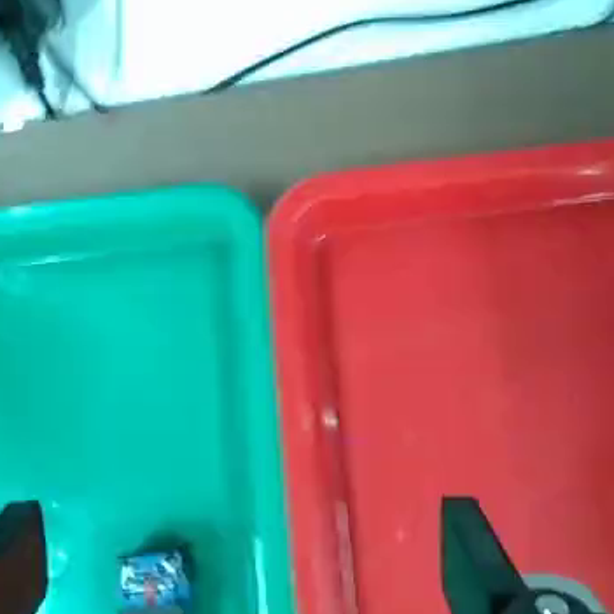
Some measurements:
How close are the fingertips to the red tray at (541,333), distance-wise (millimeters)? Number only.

254

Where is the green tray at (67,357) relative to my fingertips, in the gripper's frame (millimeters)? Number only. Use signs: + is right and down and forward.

-118, 25, 231

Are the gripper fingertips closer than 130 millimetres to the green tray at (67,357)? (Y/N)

N

